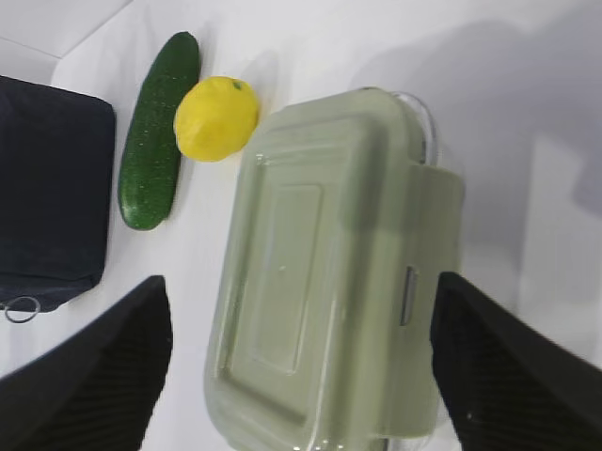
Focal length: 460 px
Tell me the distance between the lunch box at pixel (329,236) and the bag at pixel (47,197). 387 millimetres
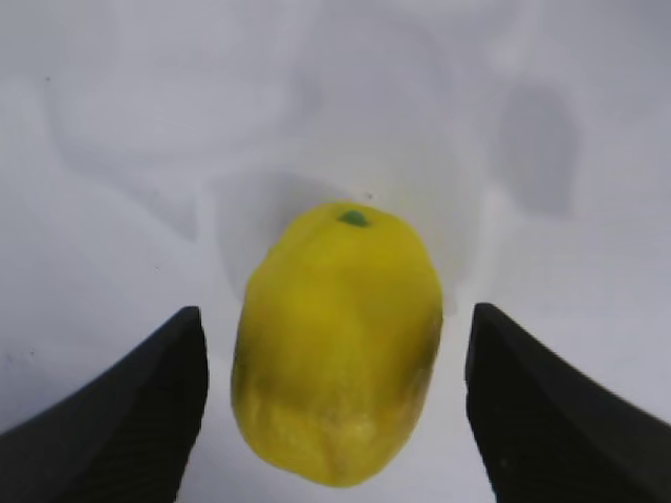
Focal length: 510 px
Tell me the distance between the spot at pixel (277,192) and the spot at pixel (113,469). 87 millimetres
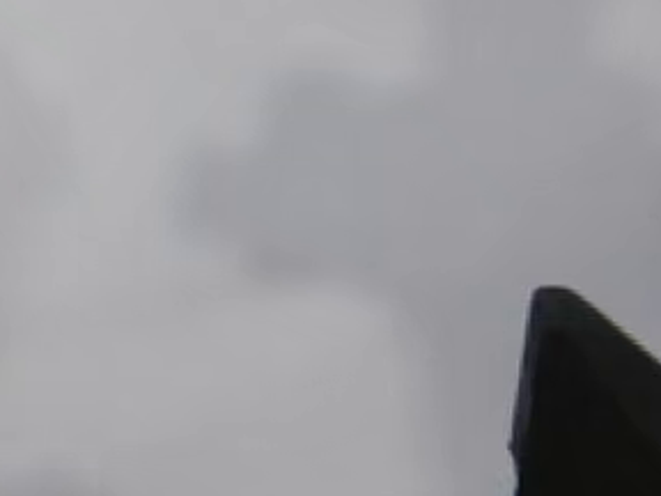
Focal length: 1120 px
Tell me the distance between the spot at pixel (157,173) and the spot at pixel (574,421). 269 millimetres
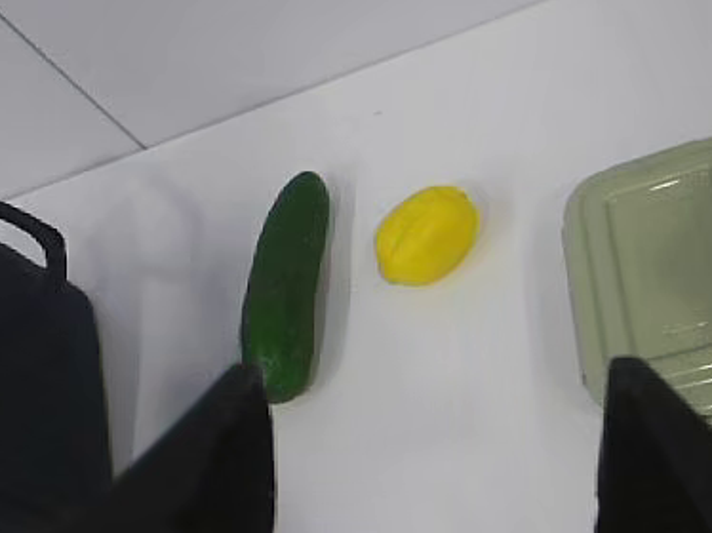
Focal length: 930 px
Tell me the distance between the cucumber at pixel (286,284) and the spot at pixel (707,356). 261 millimetres
